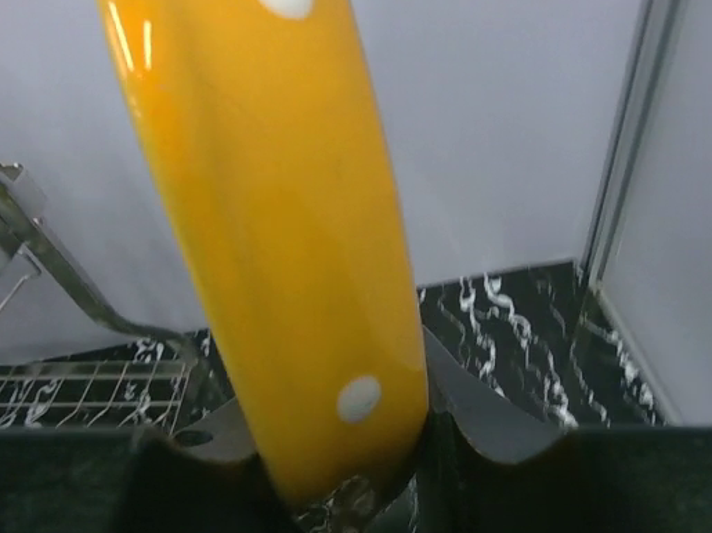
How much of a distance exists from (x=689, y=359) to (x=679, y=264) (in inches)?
3.95

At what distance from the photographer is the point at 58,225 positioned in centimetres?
59.1

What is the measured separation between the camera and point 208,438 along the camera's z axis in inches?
2.92

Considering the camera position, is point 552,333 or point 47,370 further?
point 47,370

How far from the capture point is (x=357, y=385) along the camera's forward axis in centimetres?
6.6

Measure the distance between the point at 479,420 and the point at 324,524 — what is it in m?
0.027

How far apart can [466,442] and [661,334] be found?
0.619 m

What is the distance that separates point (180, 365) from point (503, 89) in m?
0.509

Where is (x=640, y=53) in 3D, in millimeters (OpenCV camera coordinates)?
(273, -205, 504)

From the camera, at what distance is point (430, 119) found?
55.1cm

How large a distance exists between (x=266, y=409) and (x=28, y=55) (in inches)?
20.49

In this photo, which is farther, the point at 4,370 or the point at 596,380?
the point at 4,370

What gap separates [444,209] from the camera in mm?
643

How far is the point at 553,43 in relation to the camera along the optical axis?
50.7cm

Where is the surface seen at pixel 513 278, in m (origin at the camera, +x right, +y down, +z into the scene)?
(0.213, 0.016, 0.723)

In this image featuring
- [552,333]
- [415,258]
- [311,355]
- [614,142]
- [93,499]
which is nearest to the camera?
[93,499]

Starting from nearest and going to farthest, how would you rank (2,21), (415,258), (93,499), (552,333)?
(93,499)
(2,21)
(552,333)
(415,258)

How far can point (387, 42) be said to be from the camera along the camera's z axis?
0.489 m

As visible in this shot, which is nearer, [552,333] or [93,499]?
[93,499]

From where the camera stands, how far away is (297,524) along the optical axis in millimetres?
83

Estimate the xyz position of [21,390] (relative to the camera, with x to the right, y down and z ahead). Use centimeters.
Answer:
(-43.6, 16.1, 71.5)

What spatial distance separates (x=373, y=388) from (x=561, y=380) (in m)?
0.604

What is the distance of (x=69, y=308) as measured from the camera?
68.2 cm
